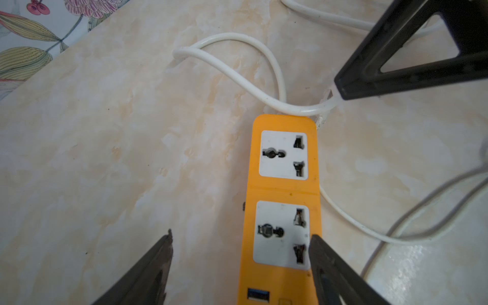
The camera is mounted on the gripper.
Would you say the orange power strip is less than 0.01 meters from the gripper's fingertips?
No
